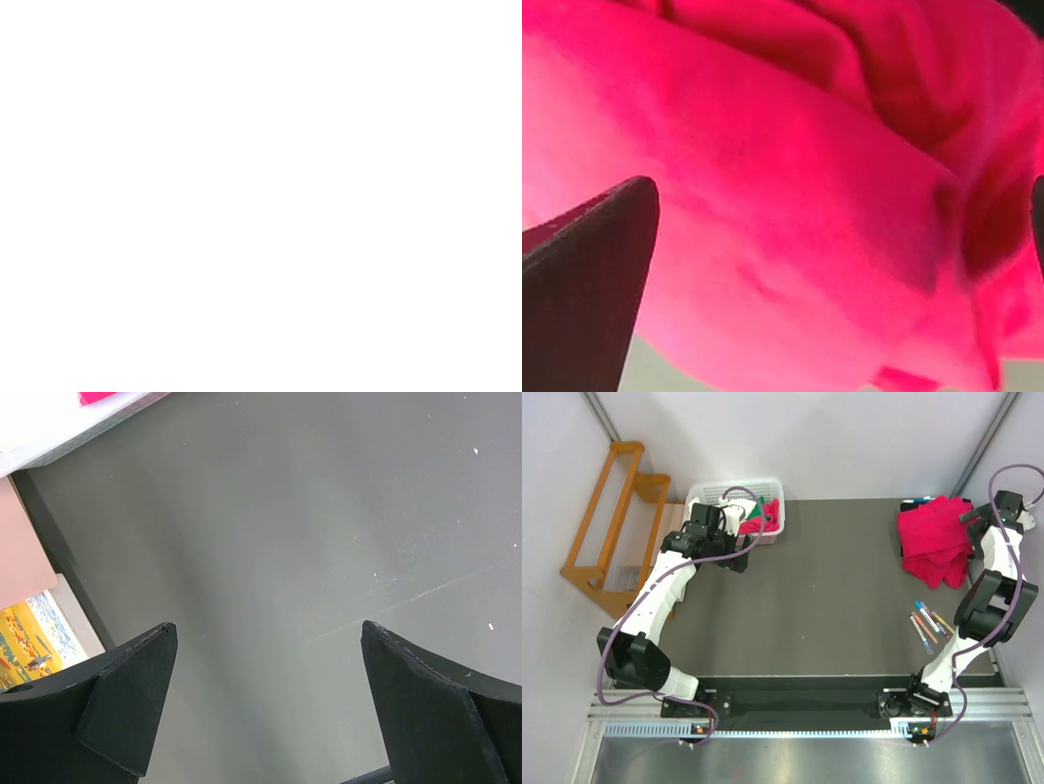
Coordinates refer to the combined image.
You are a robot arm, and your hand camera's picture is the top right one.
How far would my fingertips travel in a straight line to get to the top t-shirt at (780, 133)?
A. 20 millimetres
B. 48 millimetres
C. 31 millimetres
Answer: A.
